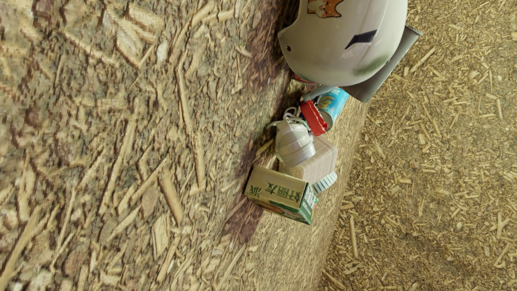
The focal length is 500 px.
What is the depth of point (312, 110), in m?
1.050
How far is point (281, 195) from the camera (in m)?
1.005
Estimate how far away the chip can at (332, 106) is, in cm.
139.8
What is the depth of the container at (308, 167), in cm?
116.3
